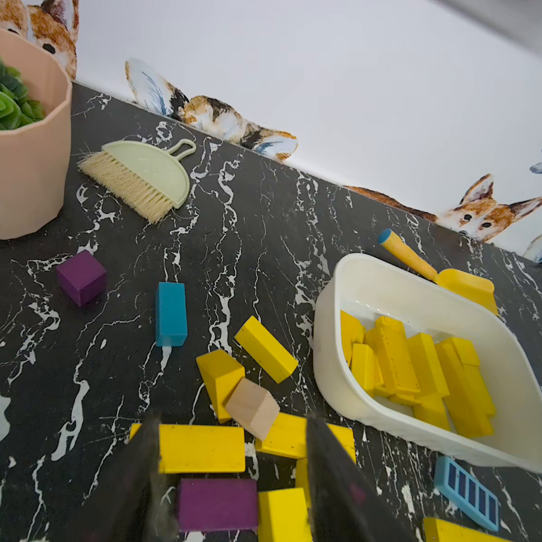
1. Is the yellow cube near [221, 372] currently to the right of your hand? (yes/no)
No.
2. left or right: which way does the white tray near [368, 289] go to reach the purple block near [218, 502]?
left
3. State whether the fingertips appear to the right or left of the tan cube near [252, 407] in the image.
left
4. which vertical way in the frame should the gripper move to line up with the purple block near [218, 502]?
down
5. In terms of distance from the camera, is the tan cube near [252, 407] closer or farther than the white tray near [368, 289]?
closer
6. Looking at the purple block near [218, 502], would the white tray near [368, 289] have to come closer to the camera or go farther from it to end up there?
closer
